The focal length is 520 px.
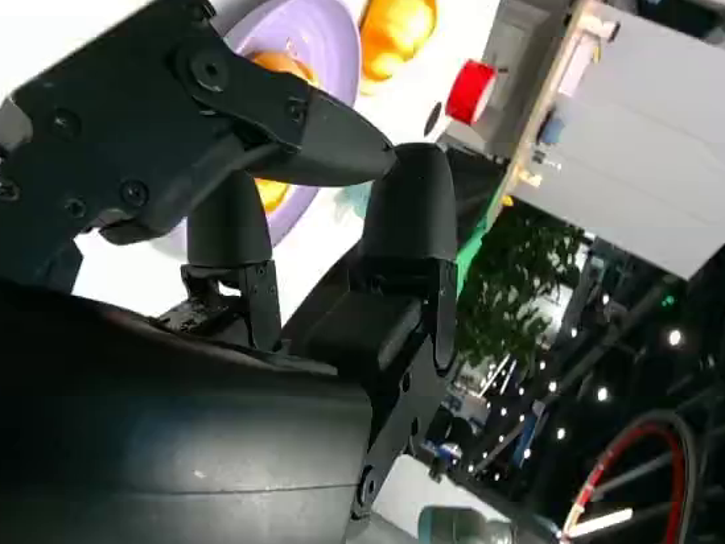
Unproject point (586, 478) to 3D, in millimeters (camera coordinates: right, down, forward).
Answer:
(2018, 1862, 4541)

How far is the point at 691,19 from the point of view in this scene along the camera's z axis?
2.031m

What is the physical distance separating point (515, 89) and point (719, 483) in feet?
9.469

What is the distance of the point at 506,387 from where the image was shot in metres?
4.930

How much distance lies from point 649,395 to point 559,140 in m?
3.117

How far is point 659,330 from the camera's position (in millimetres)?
4317

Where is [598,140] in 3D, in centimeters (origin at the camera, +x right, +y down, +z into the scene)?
(102.4, -57.0, 219.6)

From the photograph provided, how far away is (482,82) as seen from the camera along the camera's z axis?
2.575 feet

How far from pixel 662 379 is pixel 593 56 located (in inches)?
135.37

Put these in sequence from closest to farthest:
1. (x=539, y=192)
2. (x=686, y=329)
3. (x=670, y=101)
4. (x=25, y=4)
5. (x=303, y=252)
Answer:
(x=25, y=4) < (x=303, y=252) < (x=670, y=101) < (x=539, y=192) < (x=686, y=329)

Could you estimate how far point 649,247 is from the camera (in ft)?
8.223

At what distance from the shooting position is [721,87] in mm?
1813

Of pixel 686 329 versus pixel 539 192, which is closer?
pixel 539 192

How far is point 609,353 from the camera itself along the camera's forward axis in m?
4.541

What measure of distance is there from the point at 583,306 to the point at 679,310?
771 millimetres

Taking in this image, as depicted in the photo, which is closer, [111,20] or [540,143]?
[111,20]

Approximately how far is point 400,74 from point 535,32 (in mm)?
1589

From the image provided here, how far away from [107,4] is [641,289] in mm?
4862

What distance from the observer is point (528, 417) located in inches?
190.99

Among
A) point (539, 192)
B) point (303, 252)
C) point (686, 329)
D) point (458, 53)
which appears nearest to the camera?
point (303, 252)

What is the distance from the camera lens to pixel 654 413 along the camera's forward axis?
13.460 ft

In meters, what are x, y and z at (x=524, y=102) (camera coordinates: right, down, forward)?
(0.653, -0.683, 2.052)

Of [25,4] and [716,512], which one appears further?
[716,512]
